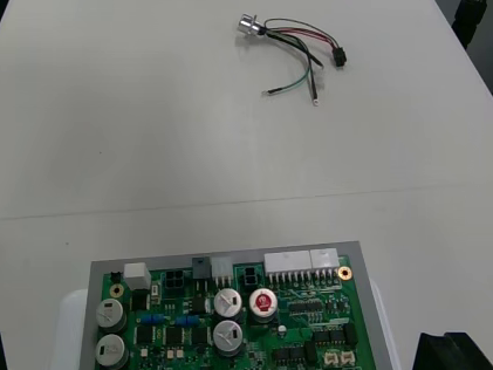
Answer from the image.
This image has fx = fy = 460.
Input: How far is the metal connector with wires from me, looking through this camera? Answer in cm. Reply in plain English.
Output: Around 71.0 cm.
